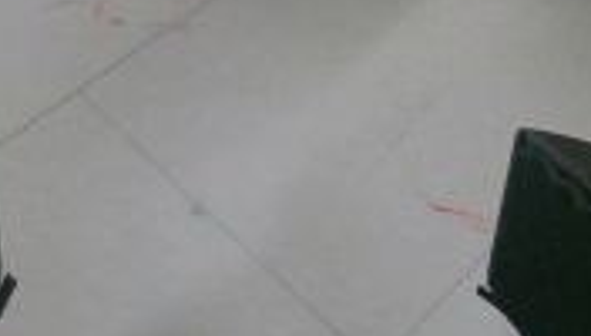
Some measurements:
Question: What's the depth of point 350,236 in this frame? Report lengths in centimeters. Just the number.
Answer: 16.0

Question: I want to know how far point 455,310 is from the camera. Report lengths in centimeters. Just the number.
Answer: 15.4

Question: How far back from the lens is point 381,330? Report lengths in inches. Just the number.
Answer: 5.8

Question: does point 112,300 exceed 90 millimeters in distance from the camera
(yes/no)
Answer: Yes.

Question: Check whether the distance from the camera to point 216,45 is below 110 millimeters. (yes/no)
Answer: No.

